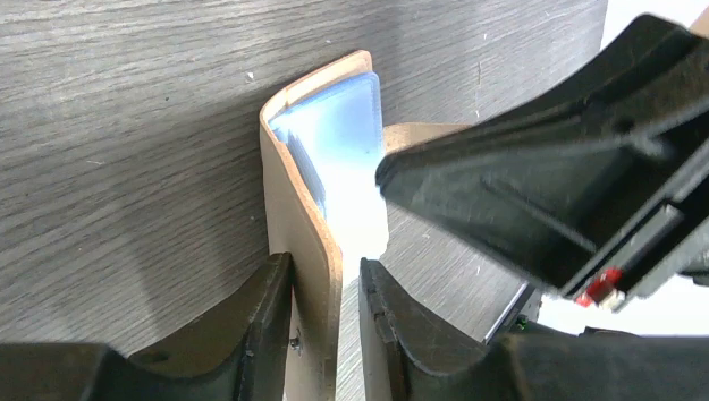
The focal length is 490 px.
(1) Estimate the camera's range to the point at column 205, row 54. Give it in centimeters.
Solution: Approximately 15.3 centimeters.
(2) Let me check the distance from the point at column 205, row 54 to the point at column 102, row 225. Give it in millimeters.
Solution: It's about 61 millimeters.
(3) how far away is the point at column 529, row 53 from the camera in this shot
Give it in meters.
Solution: Looks like 0.406 meters.
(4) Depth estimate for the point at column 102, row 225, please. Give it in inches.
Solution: It's roughly 5.4 inches from the lens.
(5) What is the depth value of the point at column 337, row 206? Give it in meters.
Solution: I'd say 0.215 meters.
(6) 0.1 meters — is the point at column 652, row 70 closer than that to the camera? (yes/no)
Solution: No.
